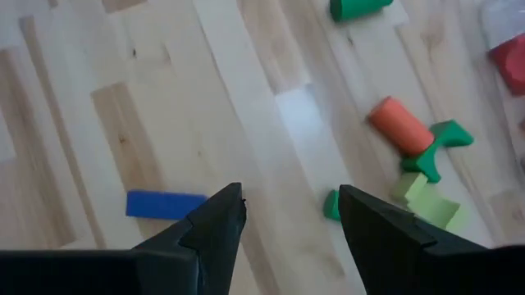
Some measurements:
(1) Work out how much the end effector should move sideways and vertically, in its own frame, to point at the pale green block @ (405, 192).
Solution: To center the pale green block @ (405, 192) on the tool axis, the gripper moves 12.1 centimetres right and 7.2 centimetres down.
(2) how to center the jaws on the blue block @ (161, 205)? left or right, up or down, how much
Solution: The gripper is lined up with the blue block @ (161, 205) once it moves 11.2 centimetres left and 8.5 centimetres down.
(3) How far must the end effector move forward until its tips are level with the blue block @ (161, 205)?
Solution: Along where the gripper points, the separation between its tips and the blue block @ (161, 205) is 12.3 centimetres.
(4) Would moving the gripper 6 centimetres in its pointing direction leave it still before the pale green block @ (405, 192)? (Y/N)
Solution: Y
